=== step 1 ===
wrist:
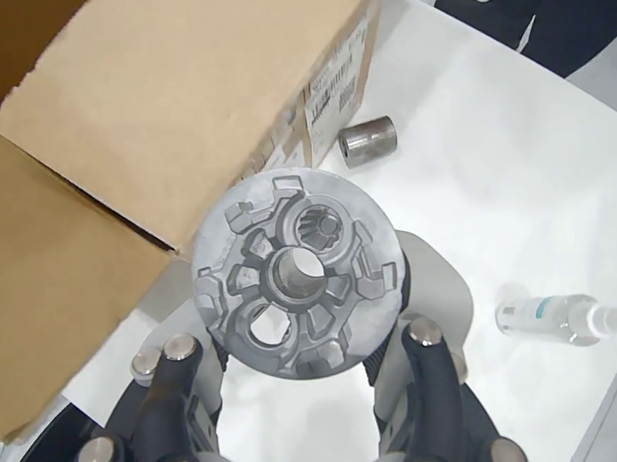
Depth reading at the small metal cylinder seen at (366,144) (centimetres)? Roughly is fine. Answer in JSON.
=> {"result_cm": 33}
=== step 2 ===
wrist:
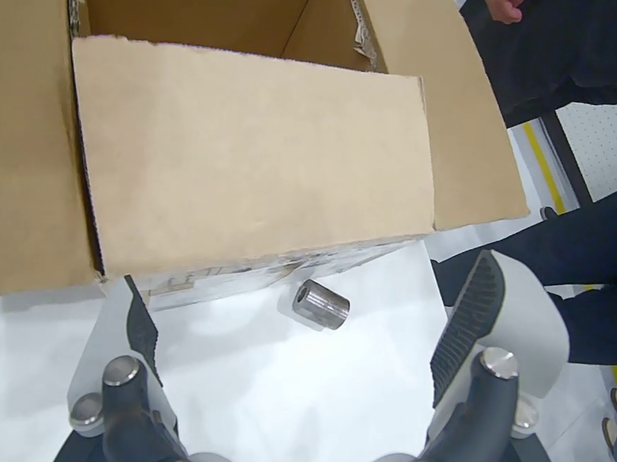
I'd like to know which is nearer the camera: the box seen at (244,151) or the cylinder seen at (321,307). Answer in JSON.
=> {"result": "box"}
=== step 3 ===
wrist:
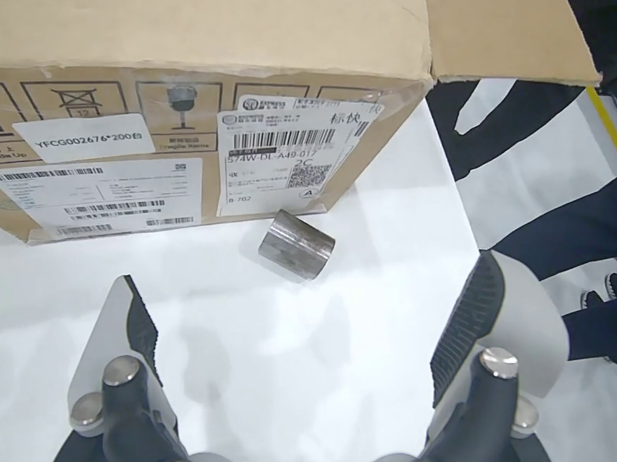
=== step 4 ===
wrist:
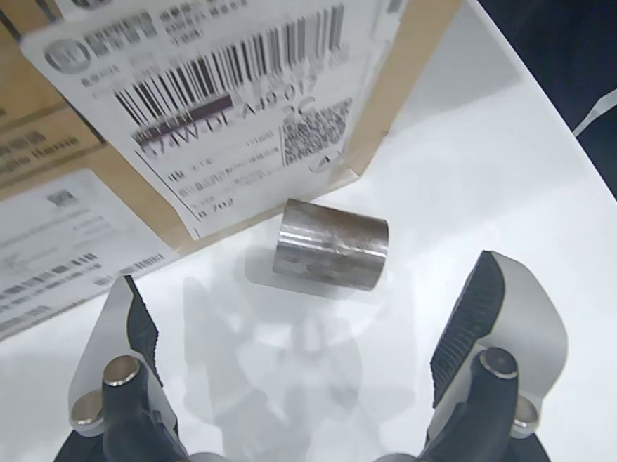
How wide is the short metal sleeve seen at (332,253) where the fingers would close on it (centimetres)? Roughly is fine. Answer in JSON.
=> {"result_cm": 5}
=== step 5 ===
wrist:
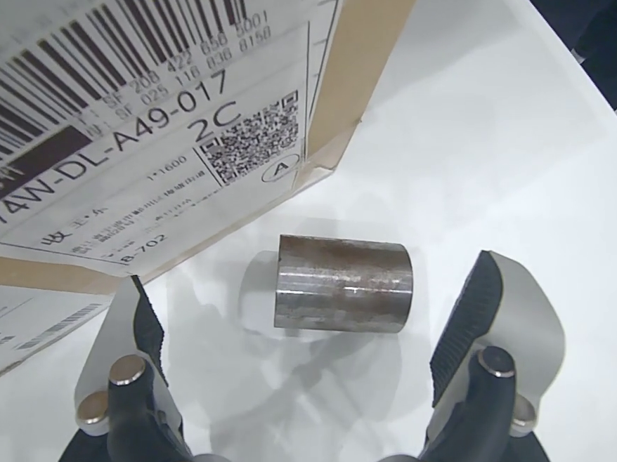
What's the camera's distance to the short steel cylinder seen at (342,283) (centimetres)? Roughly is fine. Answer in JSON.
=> {"result_cm": 13}
